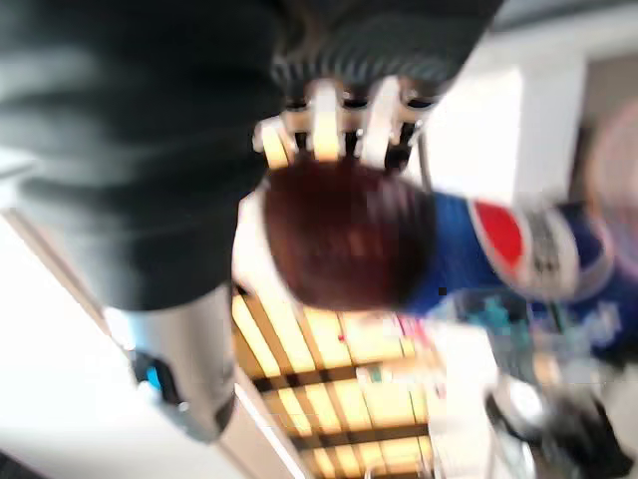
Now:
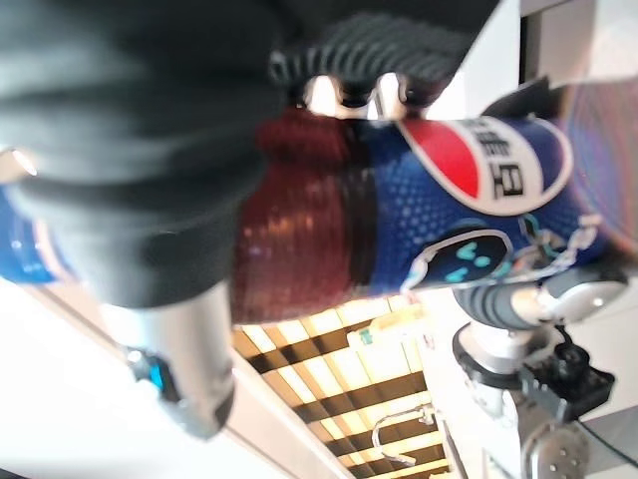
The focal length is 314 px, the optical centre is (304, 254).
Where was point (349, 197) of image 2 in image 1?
moved
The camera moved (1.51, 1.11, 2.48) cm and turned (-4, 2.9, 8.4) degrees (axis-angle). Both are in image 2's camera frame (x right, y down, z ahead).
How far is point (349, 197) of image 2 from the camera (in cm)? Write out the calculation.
Match in image 1: it moved, so can't triangulate
Depth ≈ 9.8 cm
